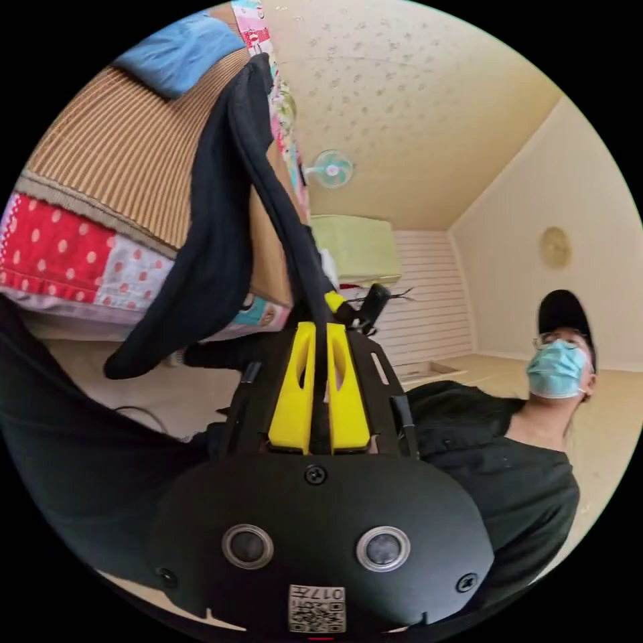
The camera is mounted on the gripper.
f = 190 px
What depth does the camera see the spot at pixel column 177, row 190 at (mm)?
The depth is 153 millimetres.
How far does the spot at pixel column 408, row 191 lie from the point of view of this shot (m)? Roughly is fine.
2.01 metres or so.
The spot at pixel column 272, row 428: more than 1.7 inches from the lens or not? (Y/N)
Y
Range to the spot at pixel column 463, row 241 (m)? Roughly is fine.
2.65 metres from the camera.
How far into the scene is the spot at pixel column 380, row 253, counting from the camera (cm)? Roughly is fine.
About 255 centimetres from the camera.
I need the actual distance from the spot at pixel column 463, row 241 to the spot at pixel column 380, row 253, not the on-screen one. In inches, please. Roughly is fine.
Somewhere around 70 inches.
